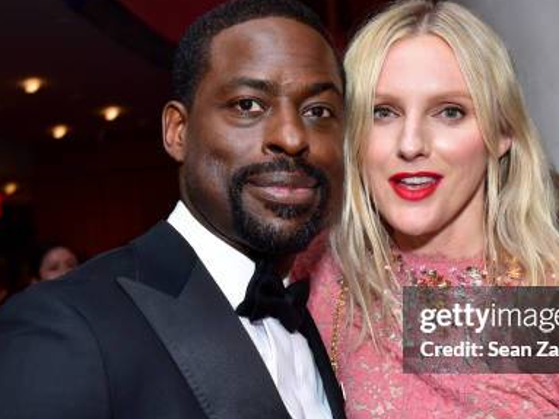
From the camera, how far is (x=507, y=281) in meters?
1.55

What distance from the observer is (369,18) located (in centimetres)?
174

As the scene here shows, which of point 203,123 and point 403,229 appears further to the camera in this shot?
point 403,229

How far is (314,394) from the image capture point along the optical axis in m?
1.40

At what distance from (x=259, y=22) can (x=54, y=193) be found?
9.89 meters

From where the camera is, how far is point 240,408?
1.16m

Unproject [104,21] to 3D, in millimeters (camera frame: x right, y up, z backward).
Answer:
(-1009, 1085, -5884)

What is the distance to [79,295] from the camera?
3.78 ft

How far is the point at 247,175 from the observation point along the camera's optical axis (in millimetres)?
1280

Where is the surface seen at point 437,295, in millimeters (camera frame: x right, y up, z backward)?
(251, -137, -1596)

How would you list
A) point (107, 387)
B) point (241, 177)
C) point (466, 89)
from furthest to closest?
point (466, 89) → point (241, 177) → point (107, 387)

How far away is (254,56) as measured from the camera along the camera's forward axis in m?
1.31

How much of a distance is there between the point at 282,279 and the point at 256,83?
0.27 metres

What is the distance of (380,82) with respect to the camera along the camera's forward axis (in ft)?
5.23

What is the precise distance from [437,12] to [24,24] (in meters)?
5.11

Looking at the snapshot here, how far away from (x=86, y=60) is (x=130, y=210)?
3.81 metres

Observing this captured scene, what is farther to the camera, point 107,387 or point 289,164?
point 289,164

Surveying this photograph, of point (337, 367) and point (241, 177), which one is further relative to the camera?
point (337, 367)

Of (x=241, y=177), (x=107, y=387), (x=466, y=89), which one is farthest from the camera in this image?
(x=466, y=89)

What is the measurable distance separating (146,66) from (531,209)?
606 centimetres

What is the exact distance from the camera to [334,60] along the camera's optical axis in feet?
4.58

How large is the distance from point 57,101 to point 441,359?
7.49m

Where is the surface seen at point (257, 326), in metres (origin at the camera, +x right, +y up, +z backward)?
(-0.03, -0.16, -1.35)
